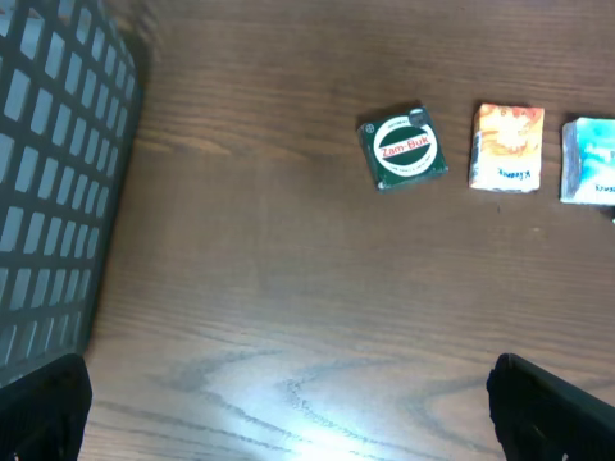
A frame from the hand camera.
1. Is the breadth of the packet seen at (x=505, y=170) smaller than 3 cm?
no
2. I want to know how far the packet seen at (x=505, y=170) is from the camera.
36.1 cm
